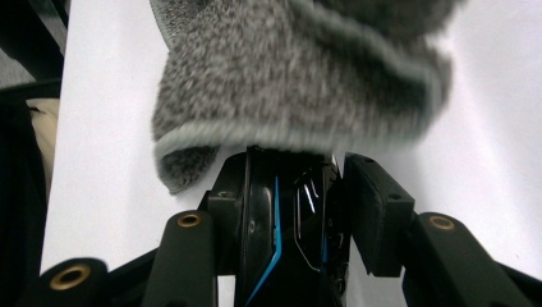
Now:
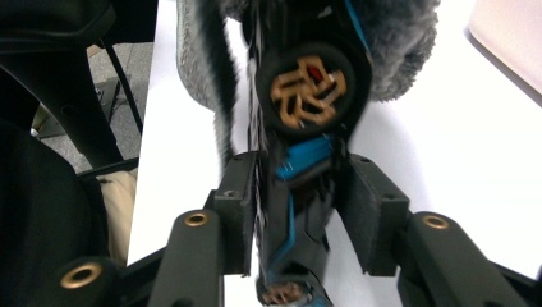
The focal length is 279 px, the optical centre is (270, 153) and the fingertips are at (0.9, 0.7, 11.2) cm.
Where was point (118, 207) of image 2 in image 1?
[51, 146]
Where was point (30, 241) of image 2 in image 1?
out of view
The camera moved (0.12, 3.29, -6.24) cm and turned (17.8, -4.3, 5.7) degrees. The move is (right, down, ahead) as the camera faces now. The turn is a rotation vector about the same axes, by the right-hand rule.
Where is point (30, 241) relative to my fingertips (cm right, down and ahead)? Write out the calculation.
Match in image 1: out of view, so can't triangulate
Depth by eye ≈ 22.9 cm
Right of the camera ≈ -20.0 cm
Down from the camera ≈ 7.3 cm
From the fingertips = (right, down, depth) − fingertips = (-20.0, 7.3, 22.9) − (0.9, 0.7, 11.2) = (-20.9, 6.6, 11.7) cm
If I closed now, would that point be between the fingertips? no
